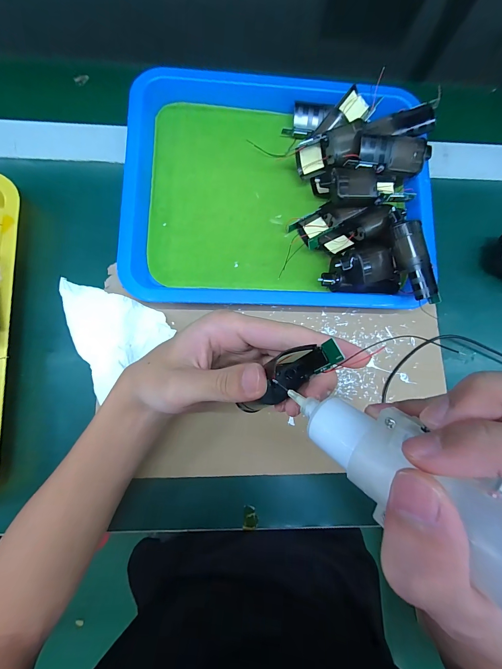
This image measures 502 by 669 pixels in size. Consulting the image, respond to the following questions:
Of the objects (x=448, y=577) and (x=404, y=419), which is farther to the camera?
(x=404, y=419)

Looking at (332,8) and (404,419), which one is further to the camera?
(332,8)

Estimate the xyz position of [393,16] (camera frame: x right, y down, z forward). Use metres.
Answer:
(0.323, -0.717, 0.655)

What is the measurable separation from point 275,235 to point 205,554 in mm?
372

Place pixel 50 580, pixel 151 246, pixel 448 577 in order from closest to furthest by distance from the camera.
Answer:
pixel 448 577
pixel 50 580
pixel 151 246

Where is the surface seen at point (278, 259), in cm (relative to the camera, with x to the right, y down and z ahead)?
(3.1, -8.5, 32.7)

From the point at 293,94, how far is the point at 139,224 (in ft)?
0.79

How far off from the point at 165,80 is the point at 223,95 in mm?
67

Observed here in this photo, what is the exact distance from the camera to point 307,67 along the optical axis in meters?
0.75

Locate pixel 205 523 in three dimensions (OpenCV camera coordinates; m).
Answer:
(-0.046, 0.191, 0.293)

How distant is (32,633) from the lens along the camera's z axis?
0.733 feet

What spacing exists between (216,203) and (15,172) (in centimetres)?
22.8

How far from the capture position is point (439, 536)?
3.14 inches

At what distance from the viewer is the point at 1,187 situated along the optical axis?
29.3 cm

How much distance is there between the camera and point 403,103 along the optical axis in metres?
0.34

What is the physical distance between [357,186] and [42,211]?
0.35m

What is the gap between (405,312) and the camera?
329 mm

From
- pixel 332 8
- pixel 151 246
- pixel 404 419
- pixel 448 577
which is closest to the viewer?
pixel 448 577

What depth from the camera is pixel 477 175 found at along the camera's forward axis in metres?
0.38

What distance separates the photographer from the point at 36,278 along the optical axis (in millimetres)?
321

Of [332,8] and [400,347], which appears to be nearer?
[400,347]

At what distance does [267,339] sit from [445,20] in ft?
3.03

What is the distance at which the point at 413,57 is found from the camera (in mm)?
686
